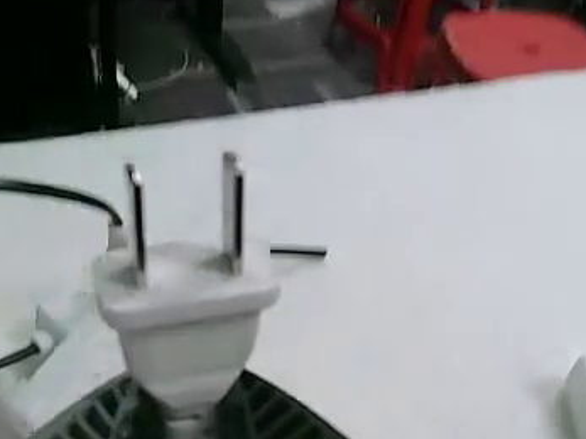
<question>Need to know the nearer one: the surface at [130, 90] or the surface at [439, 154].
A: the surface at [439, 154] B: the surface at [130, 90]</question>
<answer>A: the surface at [439, 154]</answer>
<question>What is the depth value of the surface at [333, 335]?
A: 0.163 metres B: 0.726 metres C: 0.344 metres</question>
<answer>C: 0.344 metres</answer>
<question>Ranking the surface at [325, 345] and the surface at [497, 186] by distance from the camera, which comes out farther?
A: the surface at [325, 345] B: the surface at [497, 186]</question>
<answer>B: the surface at [497, 186]</answer>
